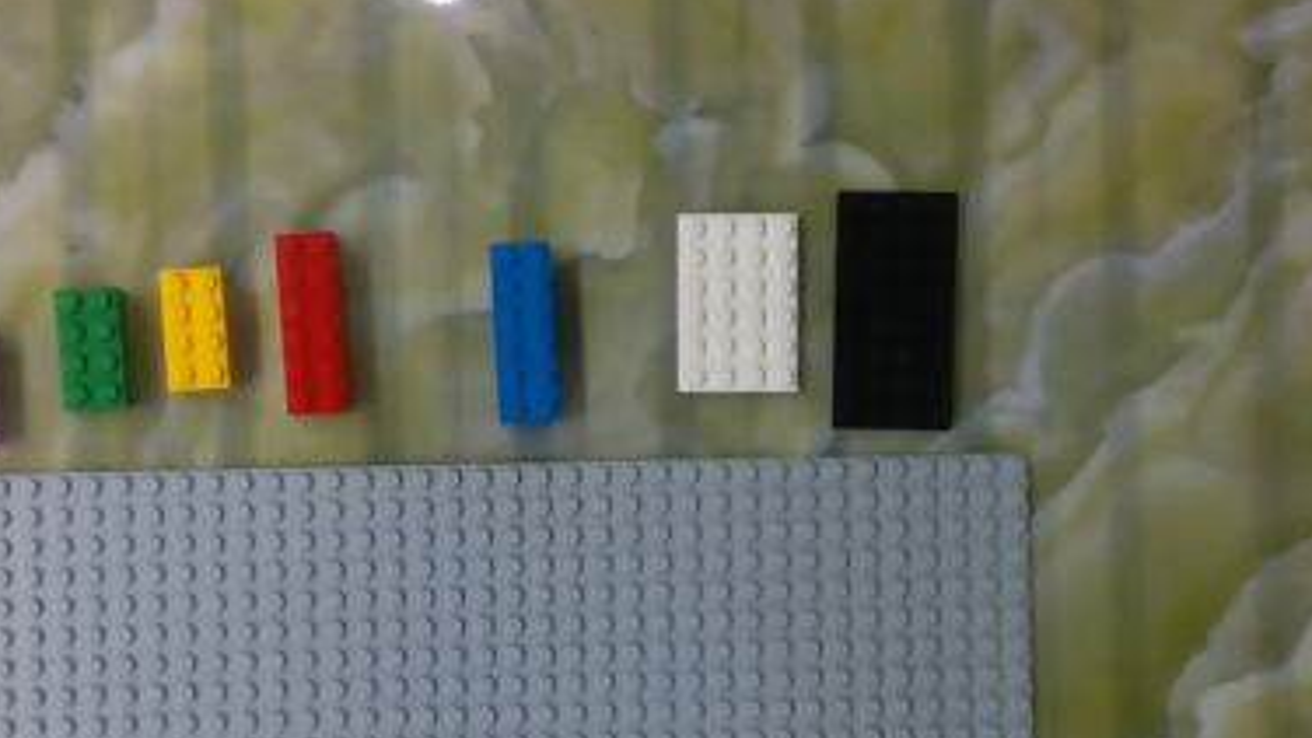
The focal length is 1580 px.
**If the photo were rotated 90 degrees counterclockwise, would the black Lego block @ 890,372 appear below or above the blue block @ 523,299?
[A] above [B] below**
A

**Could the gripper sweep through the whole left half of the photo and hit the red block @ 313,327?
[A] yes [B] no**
A

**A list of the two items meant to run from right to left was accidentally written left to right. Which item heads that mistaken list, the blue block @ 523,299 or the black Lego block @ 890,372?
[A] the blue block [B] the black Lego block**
A

